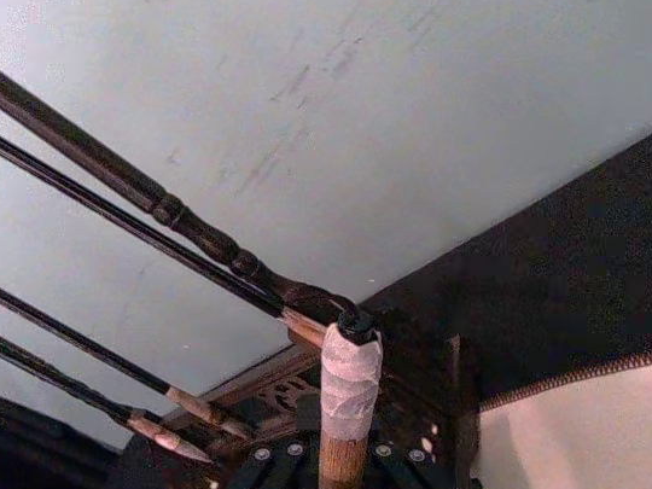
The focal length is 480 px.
Find the depth of the spot at [64, 350].
70.0cm
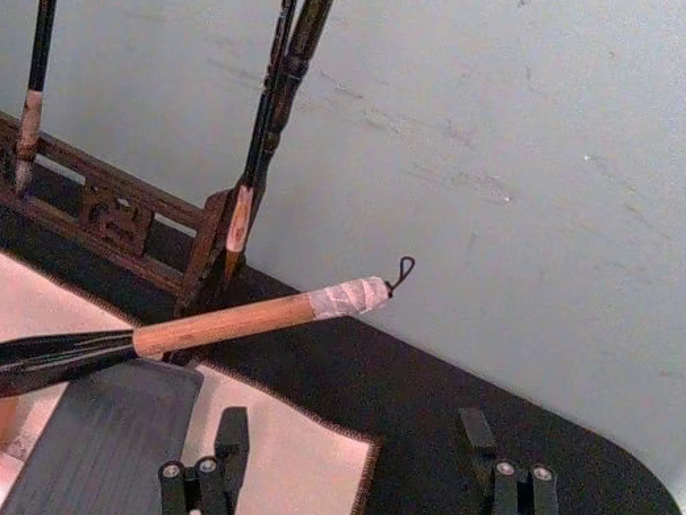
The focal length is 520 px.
Find the depth of the spot at [666, 187].
38.8cm
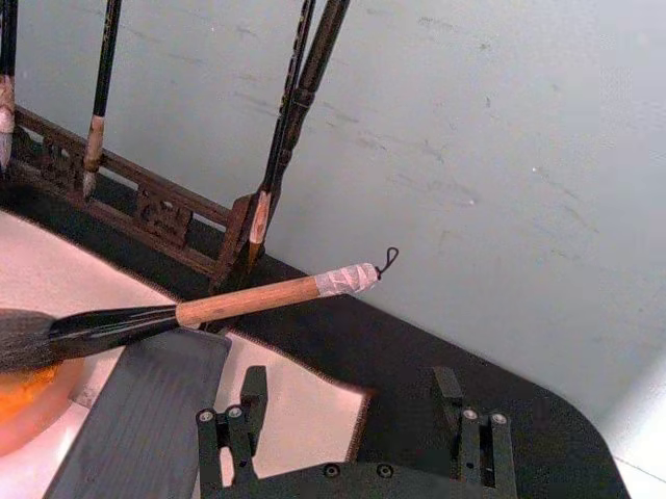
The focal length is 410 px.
Find the depth of the spot at [348, 132].
42.2cm
